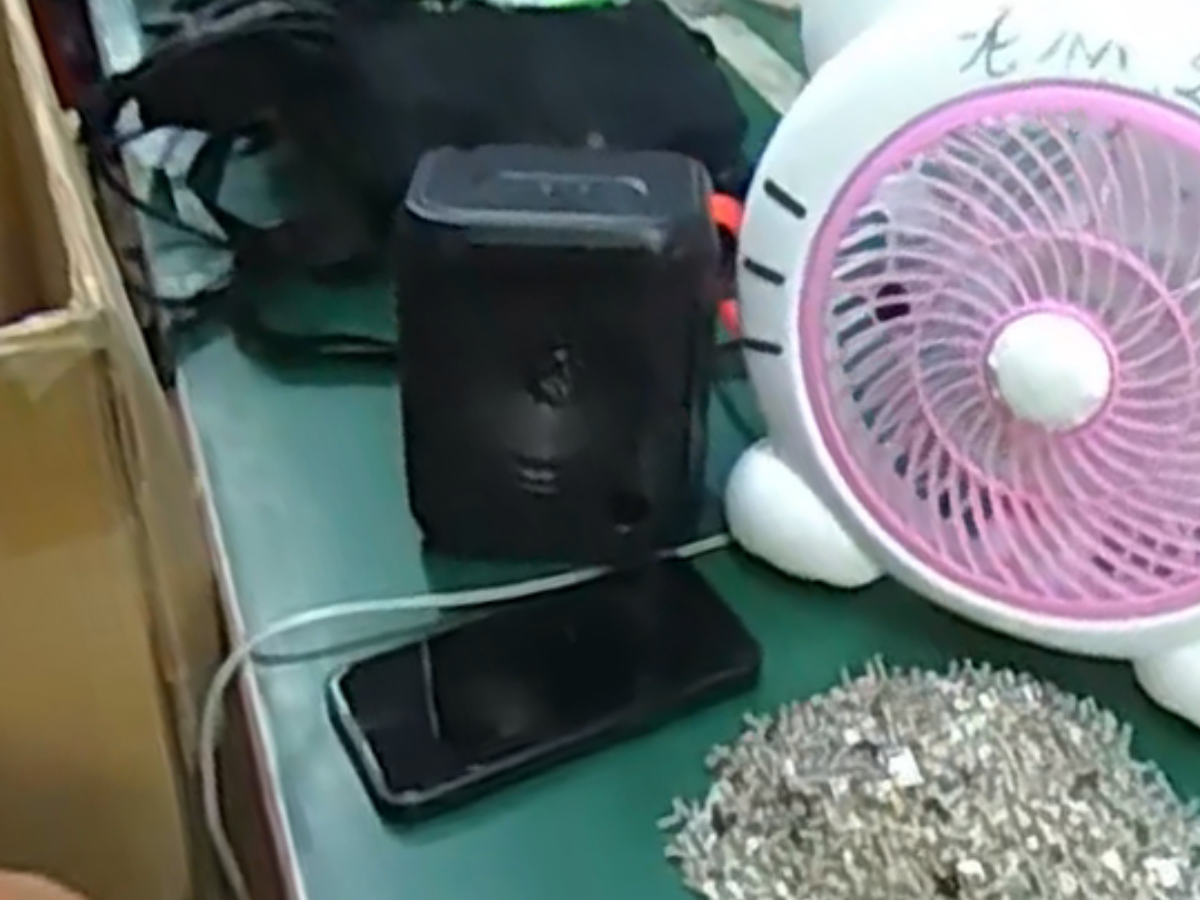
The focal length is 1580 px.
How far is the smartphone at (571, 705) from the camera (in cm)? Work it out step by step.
Edges: (349, 755), (734, 611)
Physical size across the view ~ 14.9 cm
Size in pixels = sqrt((734 - 349)**2 + (755 - 611)**2) = 411 px
Depth = focal length * physical size / size in pixels = 1580 * 14.9 / 411 = 57.3 cm
